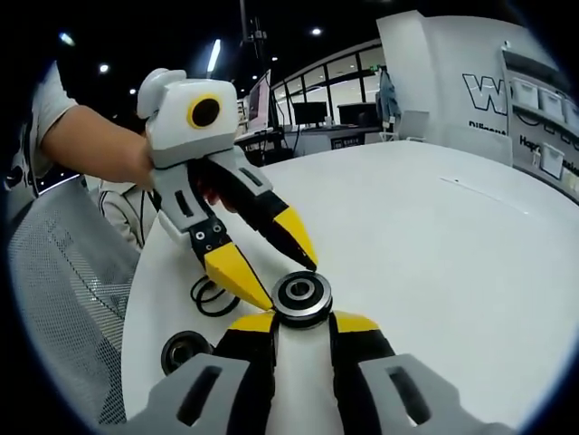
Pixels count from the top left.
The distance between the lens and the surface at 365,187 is 0.33 m.
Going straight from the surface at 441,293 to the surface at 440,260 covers 0.04 m.
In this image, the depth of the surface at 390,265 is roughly 0.15 m.
